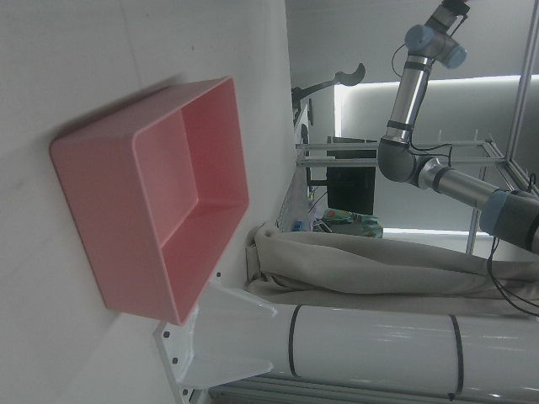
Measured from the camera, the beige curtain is 101.3 centimeters away.
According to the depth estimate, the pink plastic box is 59.4 centimeters from the camera.
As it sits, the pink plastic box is 10.0 centimeters tall.
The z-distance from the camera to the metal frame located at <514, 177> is 149.4 centimeters.
